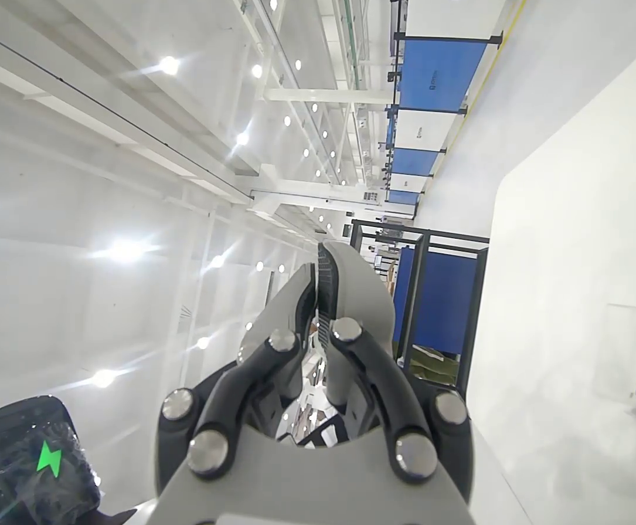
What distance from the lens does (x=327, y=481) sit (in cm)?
5.4

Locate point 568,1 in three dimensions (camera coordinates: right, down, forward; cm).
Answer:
(169.3, -175.3, 171.2)

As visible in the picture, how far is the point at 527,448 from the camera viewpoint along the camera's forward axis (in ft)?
1.304

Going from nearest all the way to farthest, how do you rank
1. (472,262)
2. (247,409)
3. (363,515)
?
(363,515)
(247,409)
(472,262)

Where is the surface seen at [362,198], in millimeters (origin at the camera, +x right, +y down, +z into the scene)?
(864, -1161, 5152)

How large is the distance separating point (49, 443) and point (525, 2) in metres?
4.183

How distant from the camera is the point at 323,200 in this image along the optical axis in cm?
520.5

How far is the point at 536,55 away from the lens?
2201mm

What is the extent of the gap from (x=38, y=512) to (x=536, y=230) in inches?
36.34

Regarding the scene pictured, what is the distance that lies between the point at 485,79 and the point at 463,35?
751 mm

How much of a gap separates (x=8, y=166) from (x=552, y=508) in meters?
3.749

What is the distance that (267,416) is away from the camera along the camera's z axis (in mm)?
80

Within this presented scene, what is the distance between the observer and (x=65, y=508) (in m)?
0.369

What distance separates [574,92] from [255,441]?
249.4 centimetres

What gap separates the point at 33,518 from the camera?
326 mm

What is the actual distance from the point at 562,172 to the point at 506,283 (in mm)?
238

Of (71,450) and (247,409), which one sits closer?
(247,409)

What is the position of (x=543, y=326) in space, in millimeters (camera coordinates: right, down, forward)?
(347, 98, 427)

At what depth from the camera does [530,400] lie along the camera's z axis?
1.372 feet

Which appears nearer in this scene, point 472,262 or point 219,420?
point 219,420

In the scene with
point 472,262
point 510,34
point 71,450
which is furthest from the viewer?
point 510,34

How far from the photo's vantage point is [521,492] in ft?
1.255
